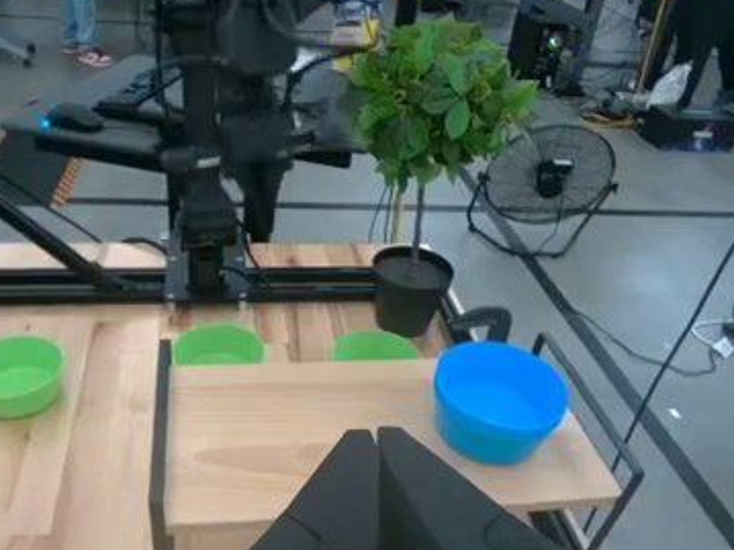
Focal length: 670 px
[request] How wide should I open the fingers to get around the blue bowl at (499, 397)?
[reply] About 11.8 cm.
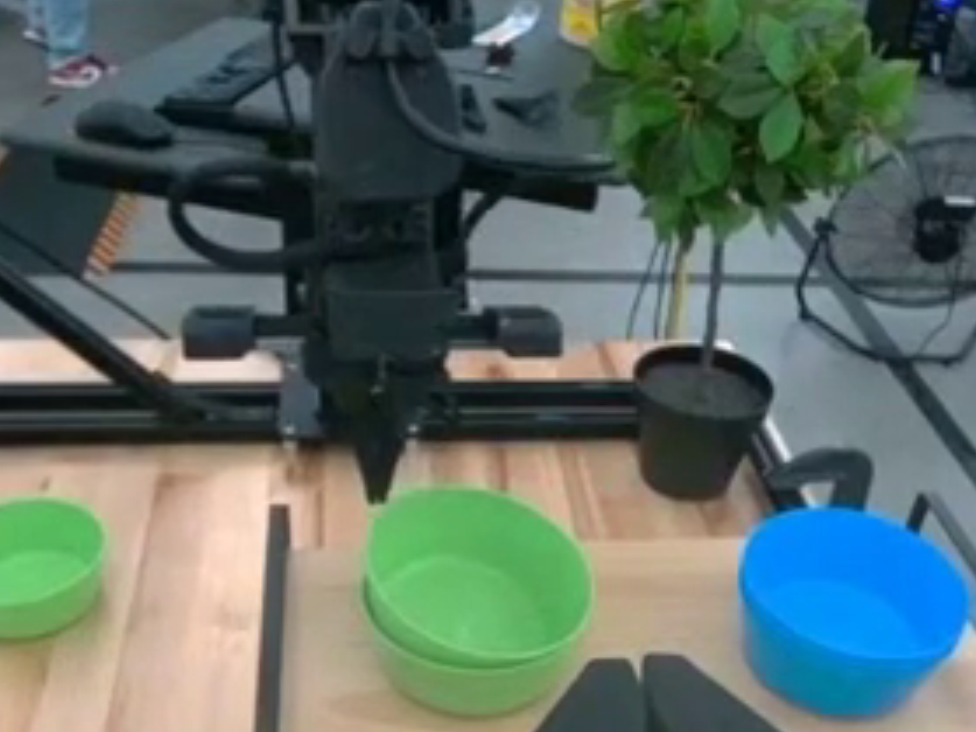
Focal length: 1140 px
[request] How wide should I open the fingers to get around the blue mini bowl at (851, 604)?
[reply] About 11.8 cm.
